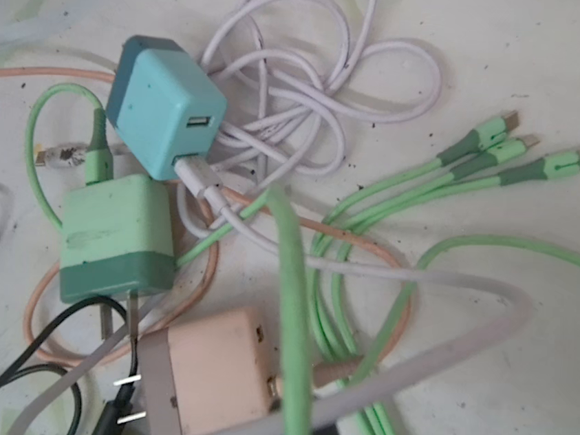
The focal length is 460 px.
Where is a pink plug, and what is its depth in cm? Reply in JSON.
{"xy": [210, 385], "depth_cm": 16.8}
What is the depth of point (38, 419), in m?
0.204
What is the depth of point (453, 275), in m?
0.190
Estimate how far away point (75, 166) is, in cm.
23.9
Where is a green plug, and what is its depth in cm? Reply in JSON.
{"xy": [117, 239], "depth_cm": 18.8}
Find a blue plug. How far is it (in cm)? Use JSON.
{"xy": [163, 109], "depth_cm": 18.4}
